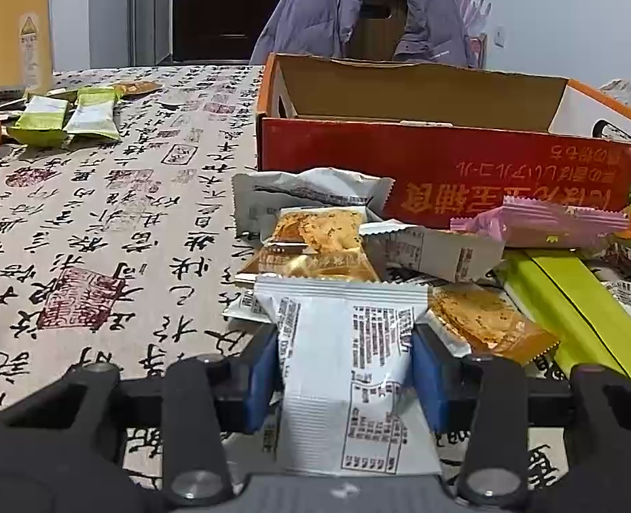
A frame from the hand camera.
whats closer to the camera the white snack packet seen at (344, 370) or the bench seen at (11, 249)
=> It's the white snack packet.
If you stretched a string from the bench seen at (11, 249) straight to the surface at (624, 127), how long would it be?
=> ~19.9 inches
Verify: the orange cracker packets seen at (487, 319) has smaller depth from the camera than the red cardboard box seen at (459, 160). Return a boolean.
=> True
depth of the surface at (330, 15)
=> It's 48.7 inches away.
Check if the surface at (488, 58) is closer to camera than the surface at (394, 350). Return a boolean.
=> False
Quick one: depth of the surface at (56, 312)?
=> 9.0 inches from the camera.
